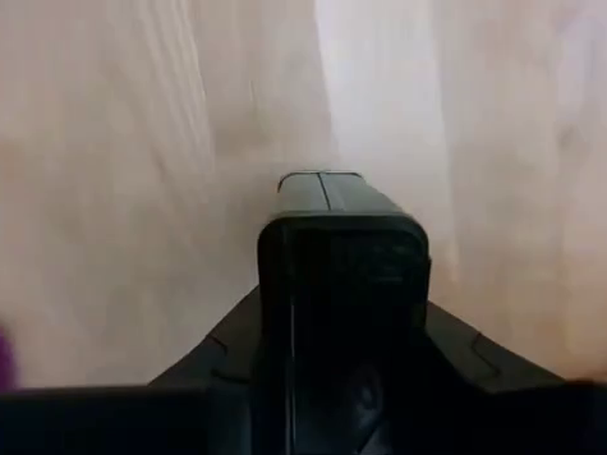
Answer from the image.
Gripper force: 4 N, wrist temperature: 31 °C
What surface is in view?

A light wooden surface

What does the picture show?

A blurry, close-up view of a dark gripper over a pale wooden surface, with a grey boxy shape at its tip.

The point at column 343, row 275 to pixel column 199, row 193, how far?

10.4 centimetres

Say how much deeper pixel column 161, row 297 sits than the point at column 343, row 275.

9.4 centimetres more distance.

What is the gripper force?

The gripper force is 4 N.

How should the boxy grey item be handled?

Grip it gently by its sides

